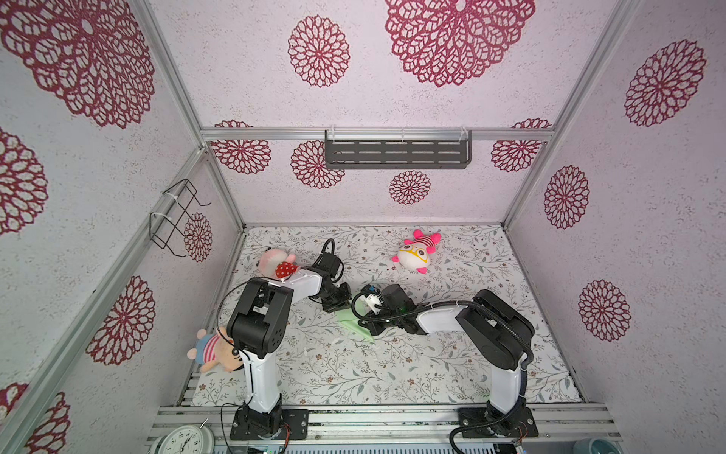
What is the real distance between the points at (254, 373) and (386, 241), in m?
0.745
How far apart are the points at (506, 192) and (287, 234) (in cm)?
93.6
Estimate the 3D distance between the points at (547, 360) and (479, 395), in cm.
25.6
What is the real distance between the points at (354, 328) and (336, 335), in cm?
6.3
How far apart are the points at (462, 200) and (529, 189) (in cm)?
25.1
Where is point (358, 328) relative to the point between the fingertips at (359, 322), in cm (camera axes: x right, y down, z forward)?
-0.2, 1.5, -1.6
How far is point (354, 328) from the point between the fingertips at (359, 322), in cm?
2.9
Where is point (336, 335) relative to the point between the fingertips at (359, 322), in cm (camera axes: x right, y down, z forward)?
-7.5, 3.8, -1.9
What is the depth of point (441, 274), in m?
1.079
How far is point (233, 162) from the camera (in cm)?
104.6
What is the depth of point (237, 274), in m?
1.082
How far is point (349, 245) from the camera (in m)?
1.173
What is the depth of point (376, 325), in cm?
84.7
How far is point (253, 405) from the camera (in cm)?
63.0
